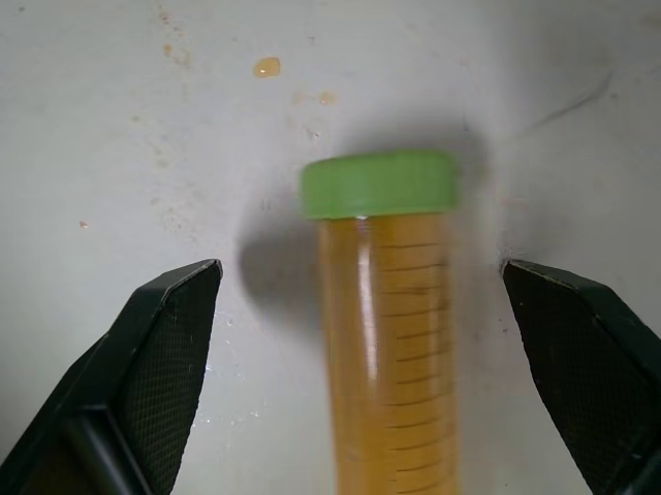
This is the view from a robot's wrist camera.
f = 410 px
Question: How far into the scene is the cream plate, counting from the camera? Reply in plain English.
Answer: I can't find the cream plate in this picture.

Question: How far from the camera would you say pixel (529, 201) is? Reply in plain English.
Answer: Roughly 3.9 inches.

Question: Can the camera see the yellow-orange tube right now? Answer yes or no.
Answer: Yes

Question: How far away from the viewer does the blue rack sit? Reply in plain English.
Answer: I can't spot any blue rack.

